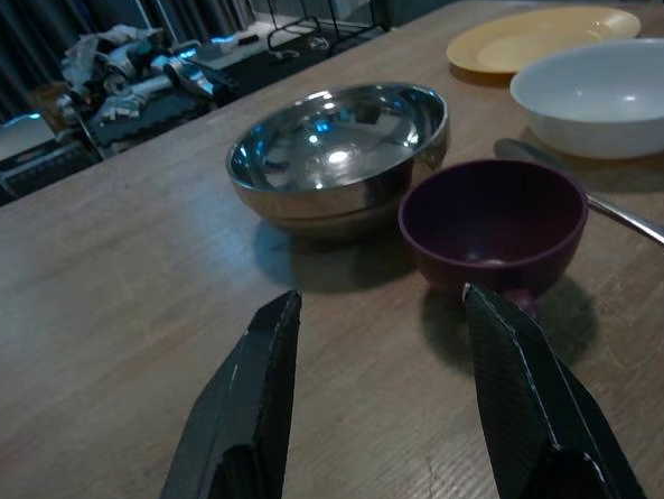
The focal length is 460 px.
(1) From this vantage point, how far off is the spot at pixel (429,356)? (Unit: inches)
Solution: 9.7 in
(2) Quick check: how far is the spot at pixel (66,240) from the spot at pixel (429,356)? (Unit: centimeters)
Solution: 40.2 cm
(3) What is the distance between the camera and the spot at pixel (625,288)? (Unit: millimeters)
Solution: 248 mm
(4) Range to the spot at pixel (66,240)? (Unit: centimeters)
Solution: 47.7 cm
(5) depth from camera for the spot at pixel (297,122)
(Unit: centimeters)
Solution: 40.6 cm
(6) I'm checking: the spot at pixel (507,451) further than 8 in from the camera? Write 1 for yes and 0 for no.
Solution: 0
